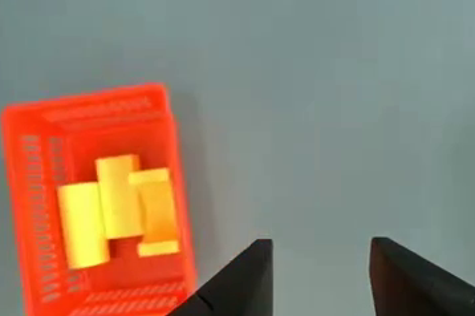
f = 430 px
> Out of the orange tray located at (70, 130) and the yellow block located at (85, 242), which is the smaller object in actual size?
yellow block
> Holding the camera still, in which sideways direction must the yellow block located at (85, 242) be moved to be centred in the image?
right
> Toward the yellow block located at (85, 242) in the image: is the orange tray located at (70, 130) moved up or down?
down
